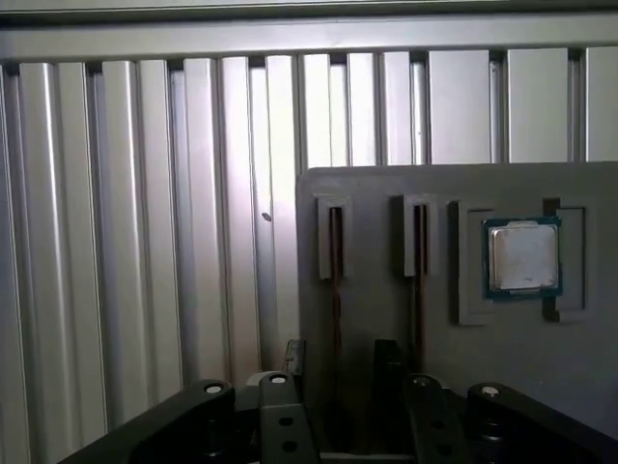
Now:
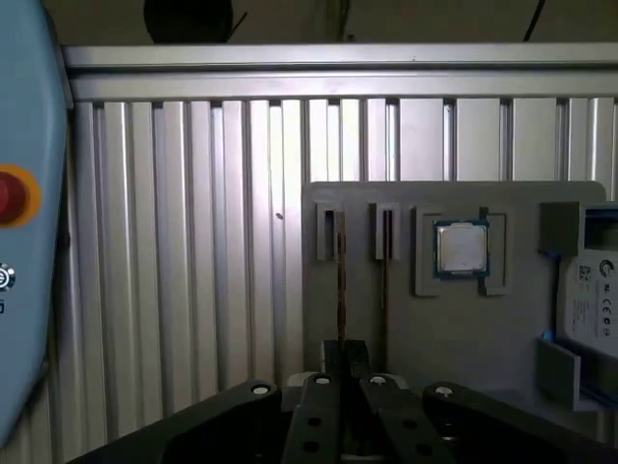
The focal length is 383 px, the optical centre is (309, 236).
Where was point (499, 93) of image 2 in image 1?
[567, 41]
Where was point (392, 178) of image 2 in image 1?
[420, 161]
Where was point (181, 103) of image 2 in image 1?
[126, 63]
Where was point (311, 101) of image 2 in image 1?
[306, 58]
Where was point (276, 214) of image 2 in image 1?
[262, 213]
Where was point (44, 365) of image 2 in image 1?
out of view
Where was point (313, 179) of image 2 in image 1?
[311, 164]
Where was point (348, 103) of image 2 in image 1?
[357, 59]
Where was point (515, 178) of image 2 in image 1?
[590, 158]
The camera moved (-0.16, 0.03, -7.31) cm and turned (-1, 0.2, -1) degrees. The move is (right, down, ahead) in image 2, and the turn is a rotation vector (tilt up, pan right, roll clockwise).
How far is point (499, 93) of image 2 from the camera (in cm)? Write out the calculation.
Same point in image 1: (567, 41)
Lens distortion: small
Corrected for the turn = (567, 41) rotated by (1, -0.2, 1) degrees = (571, 38)
Disparity in x = 571 - 499 = 72 px
Pixels from centre = 571 - 309 = 262 px
Depth = (focal length · move right - pixels from centre · move ahead) / disparity = (383 · (-0.16) - 262 · (-7.31)) / 72 = (-61.28 - (-1915.22)) / 72 = 1853.94 / 72 = 25.7 cm
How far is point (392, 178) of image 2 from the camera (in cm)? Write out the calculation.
Same point in image 1: (420, 161)
Lens distortion: small
Corrected for the turn = (420, 161) rotated by (1, -0.2, 1) degrees = (420, 156)
Disparity in x = 420 - 392 = 28 px
Pixels from centre = 420 - 309 = 111 px
Depth = (focal length · move right - pixels from centre · move ahead) / disparity = (383 · (-0.16) - 111 · (-7.31)) / 28 = (-61.28 - (-811.41)) / 28 = 750.13 / 28 = 26.8 cm
